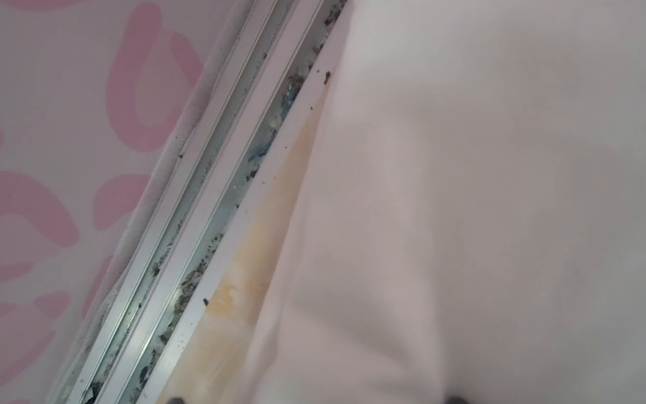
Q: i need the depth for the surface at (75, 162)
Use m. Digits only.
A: 0.131
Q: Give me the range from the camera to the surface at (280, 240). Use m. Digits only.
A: 0.115
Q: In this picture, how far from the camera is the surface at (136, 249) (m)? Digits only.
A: 0.155
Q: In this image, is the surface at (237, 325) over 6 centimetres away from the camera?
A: yes
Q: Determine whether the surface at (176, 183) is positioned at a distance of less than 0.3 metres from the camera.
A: yes
